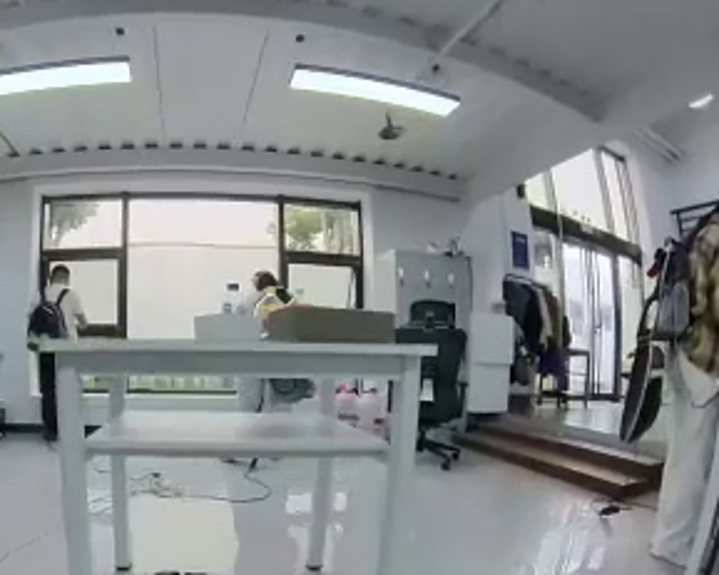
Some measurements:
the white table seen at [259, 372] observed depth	2.2 feet.
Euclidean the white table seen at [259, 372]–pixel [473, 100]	11.8 feet.
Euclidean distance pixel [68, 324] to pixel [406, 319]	10.5 feet.
